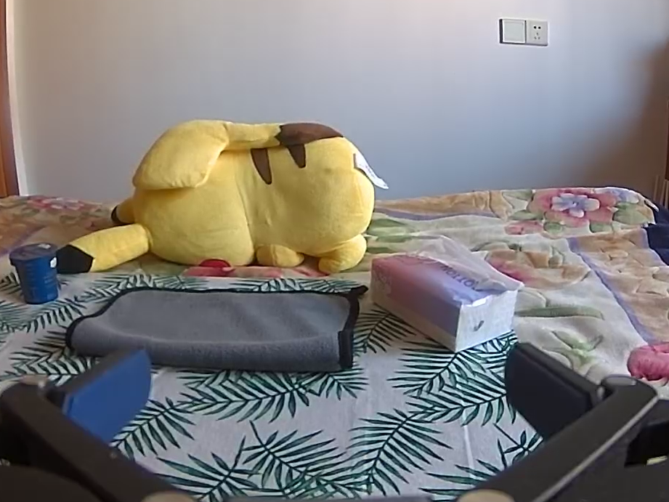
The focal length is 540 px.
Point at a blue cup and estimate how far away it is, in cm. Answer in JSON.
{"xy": [35, 261], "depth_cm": 60.3}
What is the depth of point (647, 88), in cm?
163.1
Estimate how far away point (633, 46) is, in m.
1.598
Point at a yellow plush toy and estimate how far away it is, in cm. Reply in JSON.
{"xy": [237, 193], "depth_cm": 80.1}
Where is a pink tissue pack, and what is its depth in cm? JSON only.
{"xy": [463, 308], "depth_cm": 50.5}
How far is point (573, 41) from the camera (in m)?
1.625
